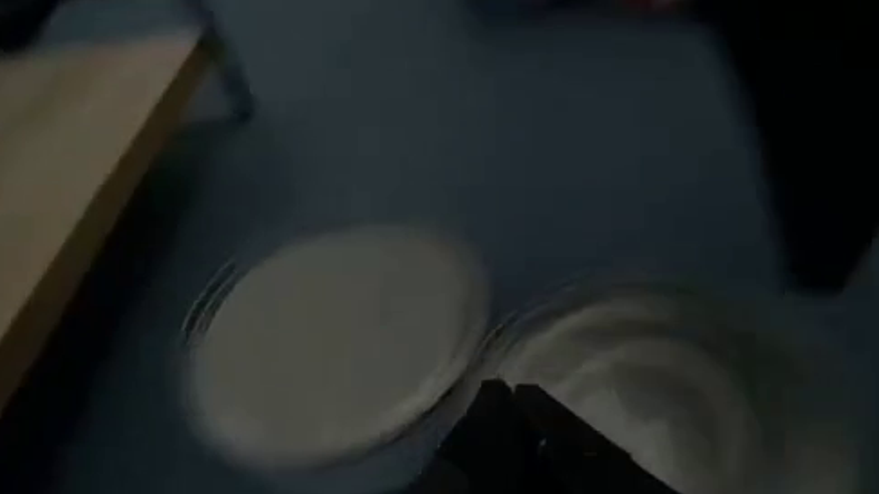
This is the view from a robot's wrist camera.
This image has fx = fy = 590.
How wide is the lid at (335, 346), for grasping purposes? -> 3.1 inches
